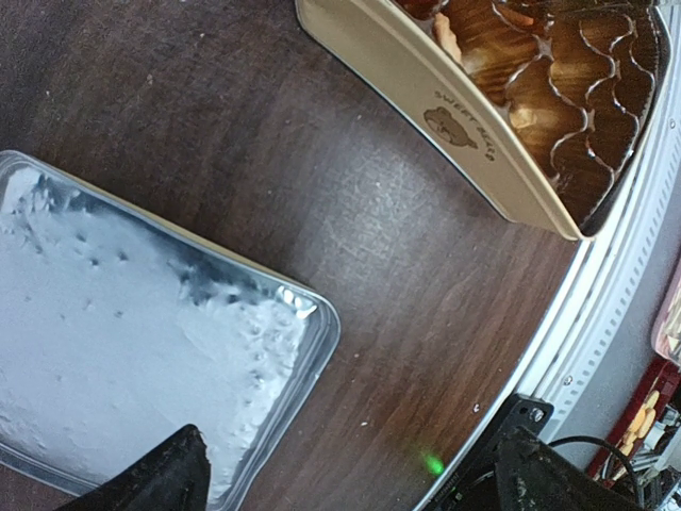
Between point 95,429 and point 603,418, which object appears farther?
point 603,418

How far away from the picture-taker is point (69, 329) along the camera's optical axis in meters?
0.13

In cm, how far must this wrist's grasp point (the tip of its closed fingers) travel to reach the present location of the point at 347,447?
13.3

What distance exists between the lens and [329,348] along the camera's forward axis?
18.2cm

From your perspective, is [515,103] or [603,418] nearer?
[515,103]

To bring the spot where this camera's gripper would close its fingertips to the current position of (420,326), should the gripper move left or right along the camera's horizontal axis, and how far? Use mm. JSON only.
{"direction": "right", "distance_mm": 39}

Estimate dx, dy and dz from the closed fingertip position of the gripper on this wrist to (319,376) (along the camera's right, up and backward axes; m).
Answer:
(-0.017, -0.006, -0.093)

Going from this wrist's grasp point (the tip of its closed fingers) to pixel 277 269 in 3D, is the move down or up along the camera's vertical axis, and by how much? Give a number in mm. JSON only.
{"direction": "up", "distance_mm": 51}

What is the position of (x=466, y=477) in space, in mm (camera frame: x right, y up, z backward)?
(97, -174, -251)

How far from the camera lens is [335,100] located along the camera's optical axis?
0.489 ft

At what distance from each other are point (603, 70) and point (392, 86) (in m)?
0.12

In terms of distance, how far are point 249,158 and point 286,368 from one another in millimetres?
104

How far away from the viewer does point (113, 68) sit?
4.43 inches

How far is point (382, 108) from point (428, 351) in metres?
0.14

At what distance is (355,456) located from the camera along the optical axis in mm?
215

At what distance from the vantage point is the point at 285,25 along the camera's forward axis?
131mm

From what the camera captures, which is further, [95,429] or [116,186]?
[95,429]

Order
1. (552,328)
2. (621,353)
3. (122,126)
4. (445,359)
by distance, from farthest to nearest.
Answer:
(621,353), (552,328), (445,359), (122,126)

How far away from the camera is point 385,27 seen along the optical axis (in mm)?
100

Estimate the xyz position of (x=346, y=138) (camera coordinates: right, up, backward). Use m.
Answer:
(-0.002, 0.058, -0.156)

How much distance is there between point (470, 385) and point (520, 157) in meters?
0.17

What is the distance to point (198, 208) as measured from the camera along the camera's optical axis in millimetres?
143

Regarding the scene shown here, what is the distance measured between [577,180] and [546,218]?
3.9 cm

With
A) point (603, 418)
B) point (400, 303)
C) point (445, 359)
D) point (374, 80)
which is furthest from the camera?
point (603, 418)

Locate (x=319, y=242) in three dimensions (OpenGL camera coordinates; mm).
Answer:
(-14, 11, -166)

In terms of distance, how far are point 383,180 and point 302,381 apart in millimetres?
111

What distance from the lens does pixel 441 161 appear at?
175 millimetres
